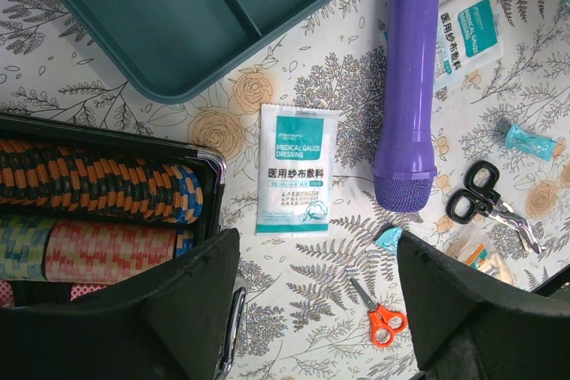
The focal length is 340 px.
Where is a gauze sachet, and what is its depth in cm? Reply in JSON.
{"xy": [298, 130], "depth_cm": 25.3}
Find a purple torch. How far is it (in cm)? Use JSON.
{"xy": [404, 166], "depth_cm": 24.3}
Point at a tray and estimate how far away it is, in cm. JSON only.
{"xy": [175, 43], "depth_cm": 21.5}
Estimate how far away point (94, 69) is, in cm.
20.8
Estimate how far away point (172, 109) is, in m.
0.228
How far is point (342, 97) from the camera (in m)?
0.259
